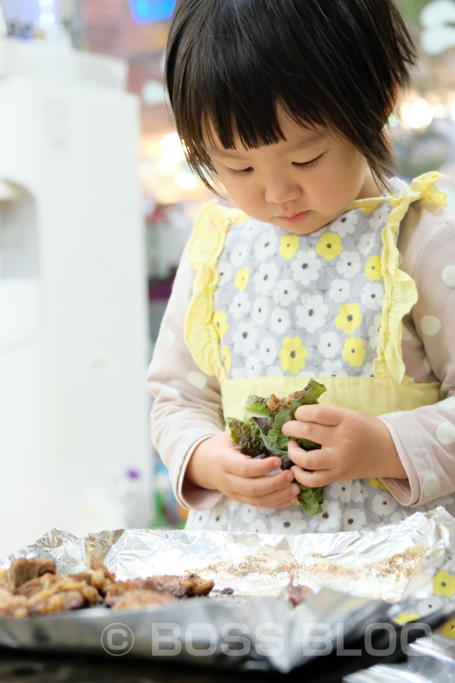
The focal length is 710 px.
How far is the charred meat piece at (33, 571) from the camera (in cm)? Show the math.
Edge pixels: (9, 578), (54, 562)
Real span ≈ 3.2 cm
Apparent span = √((54 − 9)² + (578 − 562)²) = 48 px
Distance from the camera = focal length × real span ÷ apparent span = 710 × 3.2 ÷ 48 = 47.3 cm
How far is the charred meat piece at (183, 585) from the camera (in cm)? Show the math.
Edge pixels: (151, 587), (214, 585)
Real span ≈ 4.3 cm
Apparent span = √((214 − 151)² + (587 − 585)²) = 63 px
Distance from the camera = focal length × real span ÷ apparent span = 710 × 4.3 ÷ 63 = 48.5 cm
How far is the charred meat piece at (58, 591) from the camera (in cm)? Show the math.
Edge pixels: (15, 590), (100, 598)
Real span ≈ 5.3 cm
Apparent span = √((100 − 15)² + (598 − 590)²) = 85 px
Distance from the camera = focal length × real span ÷ apparent span = 710 × 5.3 ÷ 85 = 44.3 cm
